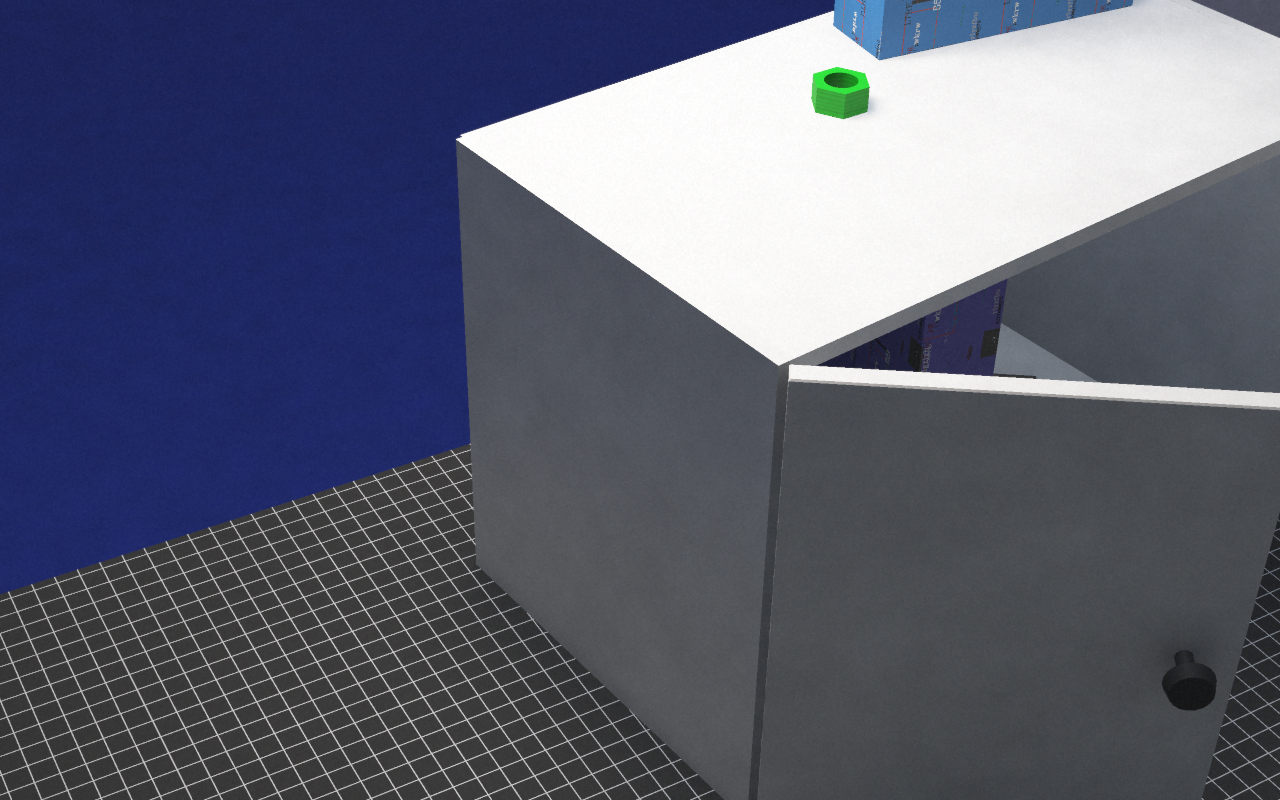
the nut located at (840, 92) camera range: 1.14 meters
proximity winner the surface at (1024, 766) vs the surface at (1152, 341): the surface at (1024, 766)
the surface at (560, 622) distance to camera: 1.24 meters
